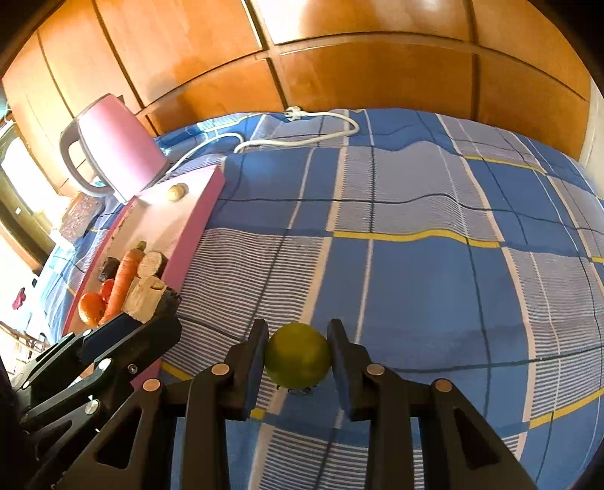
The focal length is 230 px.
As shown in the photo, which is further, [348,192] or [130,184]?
[130,184]

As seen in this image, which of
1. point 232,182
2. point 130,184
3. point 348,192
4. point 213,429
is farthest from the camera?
point 130,184

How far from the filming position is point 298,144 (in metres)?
0.284

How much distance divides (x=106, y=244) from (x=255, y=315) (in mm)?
286

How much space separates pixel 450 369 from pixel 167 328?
16.7 centimetres

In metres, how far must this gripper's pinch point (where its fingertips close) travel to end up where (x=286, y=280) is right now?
0.063

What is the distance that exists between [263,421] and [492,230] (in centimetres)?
24.6

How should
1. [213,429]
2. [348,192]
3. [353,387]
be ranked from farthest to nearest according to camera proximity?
[348,192], [353,387], [213,429]

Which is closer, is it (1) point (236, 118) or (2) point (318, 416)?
(2) point (318, 416)

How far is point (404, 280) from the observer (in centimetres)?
16.0

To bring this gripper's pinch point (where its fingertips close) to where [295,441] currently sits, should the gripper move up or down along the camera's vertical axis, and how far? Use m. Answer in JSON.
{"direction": "down", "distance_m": 0.071}

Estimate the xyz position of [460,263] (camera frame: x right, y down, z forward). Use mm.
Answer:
(129, 0, 151)

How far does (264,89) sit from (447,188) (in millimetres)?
398

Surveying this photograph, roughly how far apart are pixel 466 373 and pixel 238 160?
1.138 ft

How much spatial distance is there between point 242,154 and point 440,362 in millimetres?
333

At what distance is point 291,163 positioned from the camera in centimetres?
27.7

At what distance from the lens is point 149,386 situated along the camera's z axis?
0.062 meters

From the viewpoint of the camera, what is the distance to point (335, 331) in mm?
108

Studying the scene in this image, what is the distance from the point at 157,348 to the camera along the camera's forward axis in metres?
0.097

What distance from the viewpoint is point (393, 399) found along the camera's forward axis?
0.200 feet

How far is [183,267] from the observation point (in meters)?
0.208

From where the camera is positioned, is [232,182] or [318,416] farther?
[232,182]

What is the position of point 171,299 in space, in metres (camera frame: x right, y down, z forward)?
(-0.069, 0.020, 0.113)

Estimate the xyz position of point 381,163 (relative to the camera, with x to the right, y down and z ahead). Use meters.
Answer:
(0.101, -0.118, 0.246)

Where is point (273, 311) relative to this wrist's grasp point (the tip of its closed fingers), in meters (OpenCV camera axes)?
(-0.018, 0.000, 0.042)

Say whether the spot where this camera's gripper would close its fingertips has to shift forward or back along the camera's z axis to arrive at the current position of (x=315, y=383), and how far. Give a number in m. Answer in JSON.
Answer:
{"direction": "back", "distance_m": 0.025}

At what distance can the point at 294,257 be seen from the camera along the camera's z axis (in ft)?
0.655
